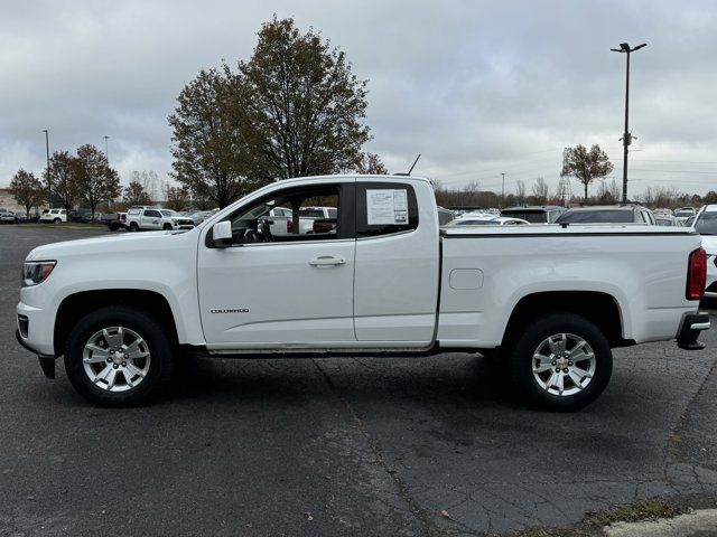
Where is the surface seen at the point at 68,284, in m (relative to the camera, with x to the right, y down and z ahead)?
(-2.38, 0.13, 4.91)

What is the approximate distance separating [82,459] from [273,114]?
21.3m

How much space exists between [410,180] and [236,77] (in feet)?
76.4

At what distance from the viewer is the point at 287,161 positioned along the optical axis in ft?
79.6

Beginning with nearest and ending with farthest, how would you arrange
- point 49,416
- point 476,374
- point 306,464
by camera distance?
point 306,464 → point 49,416 → point 476,374

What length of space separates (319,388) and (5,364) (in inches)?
137

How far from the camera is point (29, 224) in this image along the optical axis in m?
64.4

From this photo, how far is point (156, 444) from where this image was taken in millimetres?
4332

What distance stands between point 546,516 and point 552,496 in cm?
26

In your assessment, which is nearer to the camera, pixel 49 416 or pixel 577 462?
pixel 577 462

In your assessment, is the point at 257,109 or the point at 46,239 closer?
the point at 257,109

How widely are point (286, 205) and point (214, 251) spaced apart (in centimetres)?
92

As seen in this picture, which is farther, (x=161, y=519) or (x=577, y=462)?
(x=577, y=462)

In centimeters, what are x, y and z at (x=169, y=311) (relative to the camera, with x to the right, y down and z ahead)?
(-162, 37, 515)

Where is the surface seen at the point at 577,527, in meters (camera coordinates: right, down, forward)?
(1.20, 1.42, 3.29)

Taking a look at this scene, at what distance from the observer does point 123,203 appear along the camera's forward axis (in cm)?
7769

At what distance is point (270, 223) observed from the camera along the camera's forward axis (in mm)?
5367

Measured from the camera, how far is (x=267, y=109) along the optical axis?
23.9 metres

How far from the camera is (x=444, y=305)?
4957 millimetres

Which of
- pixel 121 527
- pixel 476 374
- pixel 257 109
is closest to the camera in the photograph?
pixel 121 527

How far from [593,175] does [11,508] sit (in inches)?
2168

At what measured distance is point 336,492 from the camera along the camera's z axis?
12.0 ft

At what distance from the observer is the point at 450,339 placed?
499cm
